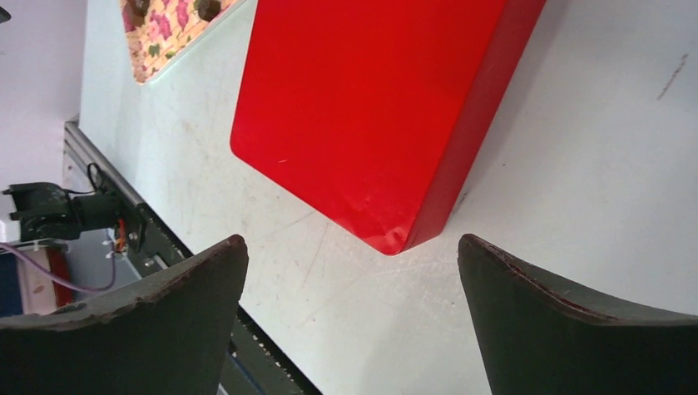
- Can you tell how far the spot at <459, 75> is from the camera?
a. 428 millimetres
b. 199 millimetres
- b. 199 millimetres
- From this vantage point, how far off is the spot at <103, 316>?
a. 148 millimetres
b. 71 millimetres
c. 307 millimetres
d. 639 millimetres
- b. 71 millimetres
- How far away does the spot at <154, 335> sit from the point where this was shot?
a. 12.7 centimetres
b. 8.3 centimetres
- b. 8.3 centimetres
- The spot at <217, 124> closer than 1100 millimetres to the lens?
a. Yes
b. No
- a. Yes
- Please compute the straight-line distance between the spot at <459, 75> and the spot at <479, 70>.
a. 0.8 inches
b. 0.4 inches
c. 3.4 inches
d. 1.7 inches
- b. 0.4 inches
